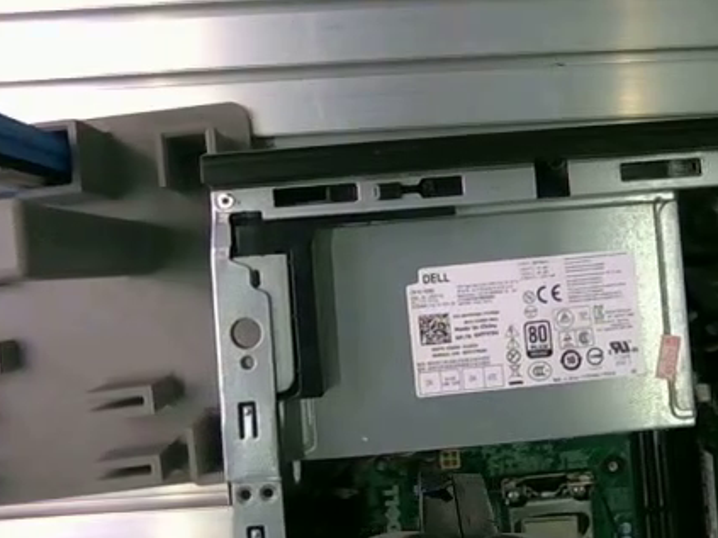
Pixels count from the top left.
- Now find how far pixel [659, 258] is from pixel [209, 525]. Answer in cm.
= 29.0
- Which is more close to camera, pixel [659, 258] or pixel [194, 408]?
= pixel [659, 258]
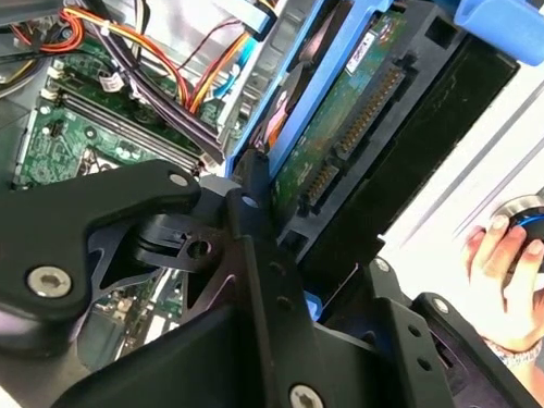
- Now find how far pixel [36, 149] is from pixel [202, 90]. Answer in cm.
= 19.6
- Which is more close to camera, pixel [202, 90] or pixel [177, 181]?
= pixel [177, 181]
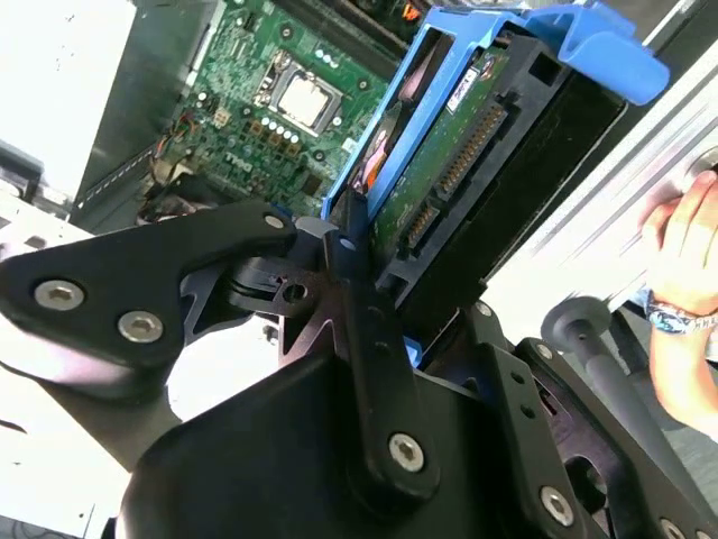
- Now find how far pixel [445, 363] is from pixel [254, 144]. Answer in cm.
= 34.1
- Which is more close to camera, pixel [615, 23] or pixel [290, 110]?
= pixel [615, 23]
